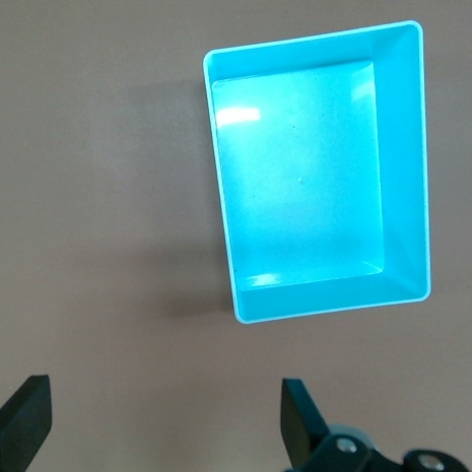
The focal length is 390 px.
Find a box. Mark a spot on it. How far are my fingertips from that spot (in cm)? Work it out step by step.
Where the fingertips would meet: at (169, 388), depth: about 16.4 cm
Box: at (406, 161), depth: about 48.5 cm
Forward = object depth - fingertip depth = 48.5 - 16.4 = 32.1 cm
Right of the fingertips: about 27.3 cm
Down from the fingertips: about -16.3 cm
Straight-line distance = sqrt(forward^2 + right^2 + down^2) = sqrt(32.1^2 + 27.3^2 + (-16.3)^2) = 45.2 cm
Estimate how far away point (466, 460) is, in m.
0.620
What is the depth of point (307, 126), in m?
0.537
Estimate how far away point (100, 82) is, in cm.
53.0
